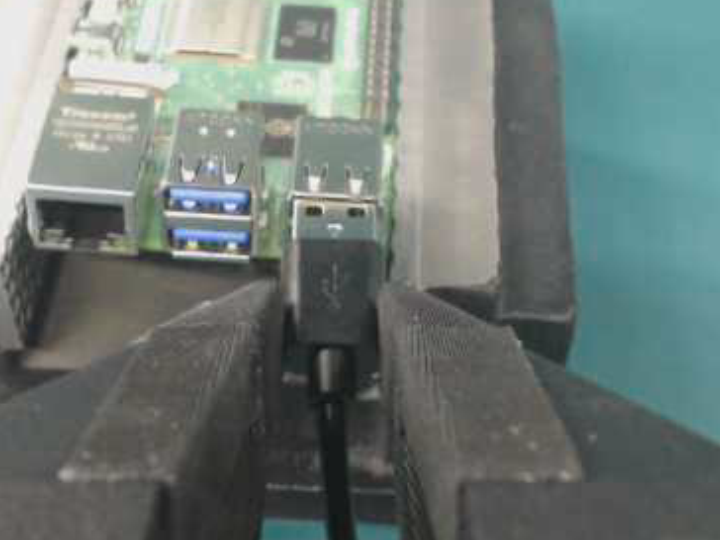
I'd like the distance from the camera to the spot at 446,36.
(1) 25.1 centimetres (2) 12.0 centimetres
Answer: 1
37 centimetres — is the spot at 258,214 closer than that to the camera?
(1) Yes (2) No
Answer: 1
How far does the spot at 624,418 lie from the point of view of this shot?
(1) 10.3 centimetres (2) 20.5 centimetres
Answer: 1
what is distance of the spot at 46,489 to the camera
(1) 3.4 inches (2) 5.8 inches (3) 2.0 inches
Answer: 1
